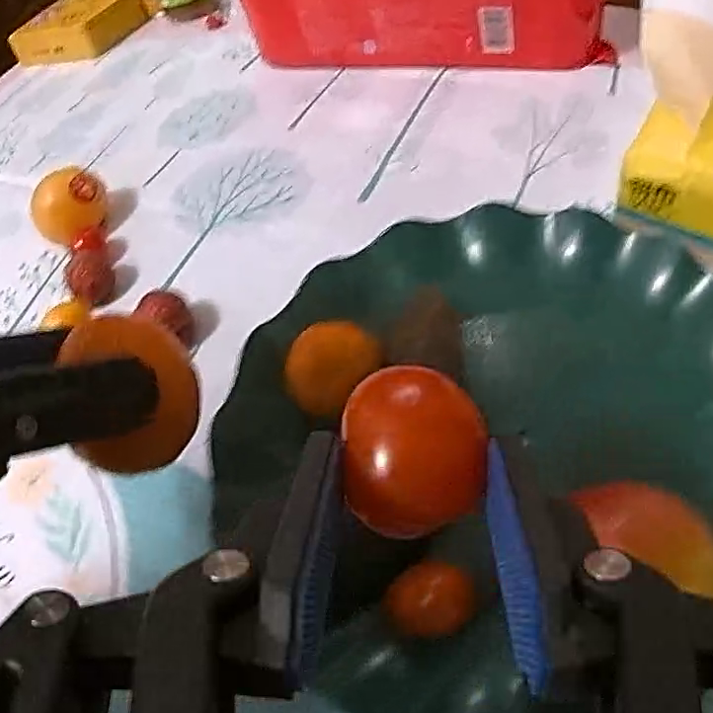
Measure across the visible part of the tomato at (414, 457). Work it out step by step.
Physical size ≈ 3.5 cm
Edges: (414, 366), (414, 537)
Size in the image = 537 − 366 = 171 px
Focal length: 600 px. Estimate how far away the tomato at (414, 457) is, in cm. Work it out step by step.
Distance = focal length × physical size ÷ size in the image = 600 × 3.5 ÷ 171 = 12.3 cm
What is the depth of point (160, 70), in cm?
53.1
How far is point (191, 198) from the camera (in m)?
0.382
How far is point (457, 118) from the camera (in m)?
0.400
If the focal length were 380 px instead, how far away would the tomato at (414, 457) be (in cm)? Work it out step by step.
Distance = focal length × physical size ÷ size in the image = 380 × 3.5 ÷ 171 = 7.8 cm
